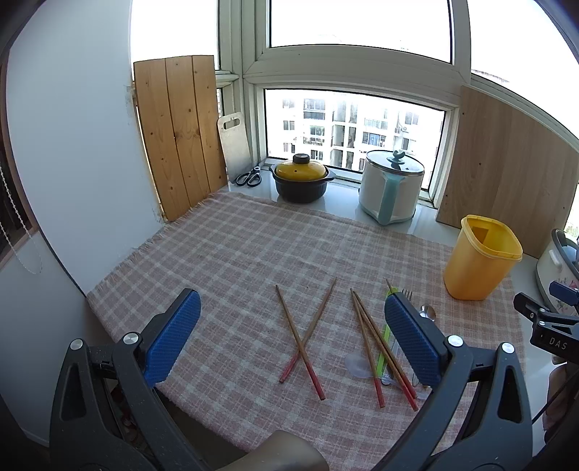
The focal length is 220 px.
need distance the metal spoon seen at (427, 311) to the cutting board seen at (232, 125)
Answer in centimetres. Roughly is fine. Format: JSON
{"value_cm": 77}
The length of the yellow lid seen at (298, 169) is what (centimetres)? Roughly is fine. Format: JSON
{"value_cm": 15}
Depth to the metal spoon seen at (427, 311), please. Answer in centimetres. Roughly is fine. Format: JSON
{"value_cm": 33}
